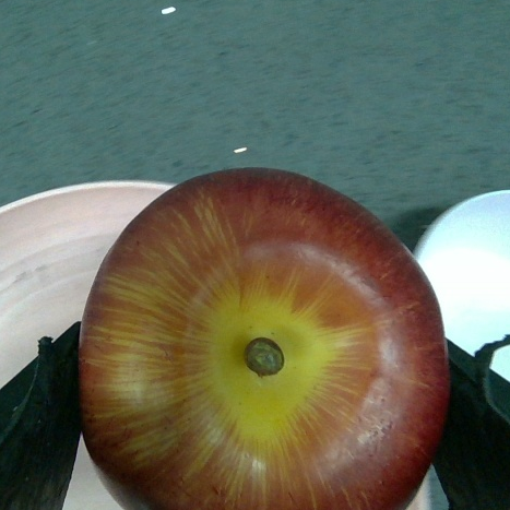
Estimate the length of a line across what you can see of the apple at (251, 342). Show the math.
Real size: about 6.5 cm
Endpoints: (81, 342), (445, 342)
Size in the image = 445 - 81 = 364 px
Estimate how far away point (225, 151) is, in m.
0.230
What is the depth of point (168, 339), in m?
0.074
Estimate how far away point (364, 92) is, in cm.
25.5
